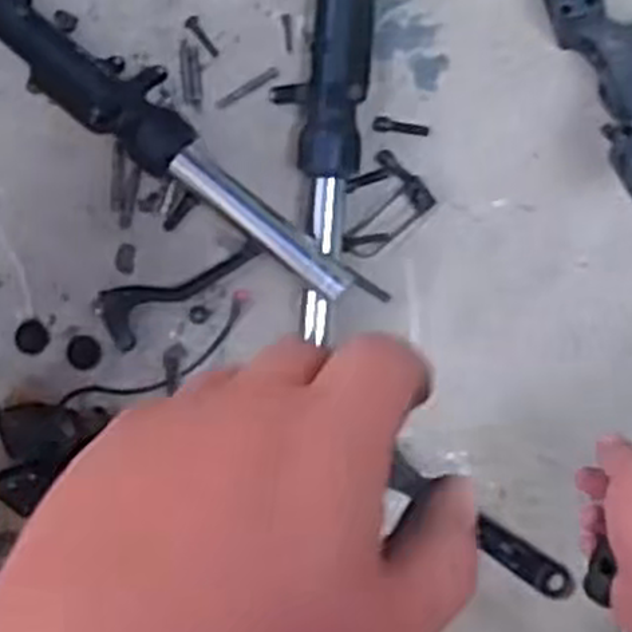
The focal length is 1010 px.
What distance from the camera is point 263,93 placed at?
719 mm

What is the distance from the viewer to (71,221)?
71.8cm

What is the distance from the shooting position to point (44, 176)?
71.6cm

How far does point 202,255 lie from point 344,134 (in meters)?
0.13

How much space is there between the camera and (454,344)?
0.72 m

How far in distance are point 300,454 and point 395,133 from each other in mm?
513

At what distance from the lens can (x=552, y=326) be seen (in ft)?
2.38

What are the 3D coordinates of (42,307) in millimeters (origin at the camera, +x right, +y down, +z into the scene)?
(-201, -6, 720)

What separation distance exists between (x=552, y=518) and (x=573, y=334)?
0.13 meters

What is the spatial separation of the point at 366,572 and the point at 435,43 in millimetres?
555

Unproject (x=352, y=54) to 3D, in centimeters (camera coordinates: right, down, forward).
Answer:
(2.4, -17.7, 67.9)

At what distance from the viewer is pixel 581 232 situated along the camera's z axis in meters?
0.72

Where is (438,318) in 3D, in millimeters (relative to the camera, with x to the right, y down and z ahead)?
(84, 1, 721)

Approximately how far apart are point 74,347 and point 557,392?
34.1 cm

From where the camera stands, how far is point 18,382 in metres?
0.72

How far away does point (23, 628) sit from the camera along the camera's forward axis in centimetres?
20.3

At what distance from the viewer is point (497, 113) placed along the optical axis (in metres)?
0.72

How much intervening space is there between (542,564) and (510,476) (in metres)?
0.06
